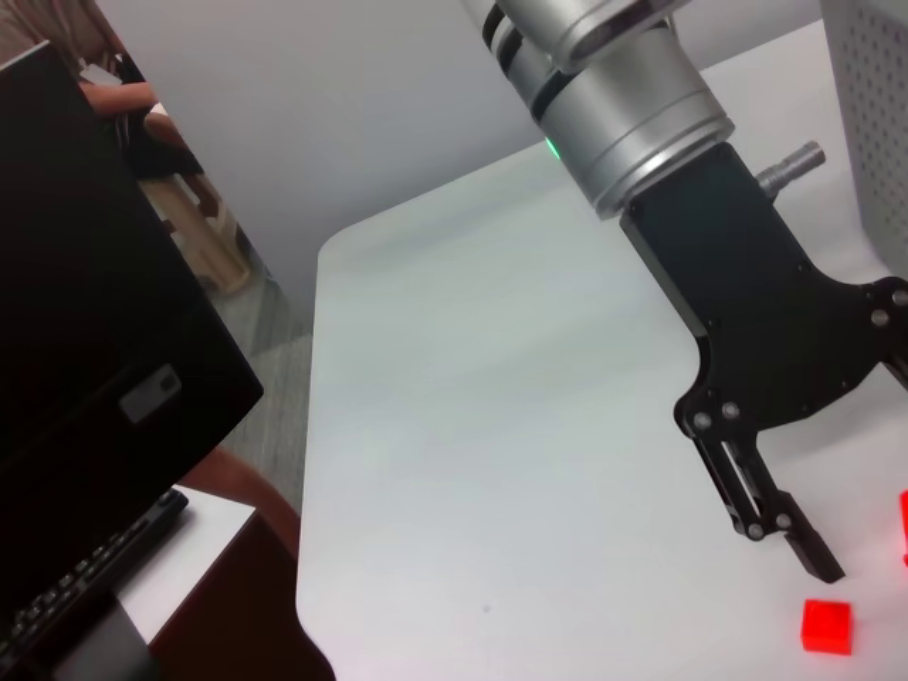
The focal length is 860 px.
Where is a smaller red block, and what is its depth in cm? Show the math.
Location: (826, 624)
Edge pixels: (825, 652), (830, 600)
Span in pixels = √((830 - 825)² + (652 - 600)²) = 52 px
True span ≈ 1.8 cm
Depth = focal length · true span / span in pixels = 860 · 1.8 / 52 = 29.8 cm
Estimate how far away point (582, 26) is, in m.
0.275
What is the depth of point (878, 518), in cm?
33.2
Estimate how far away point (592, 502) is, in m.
0.394
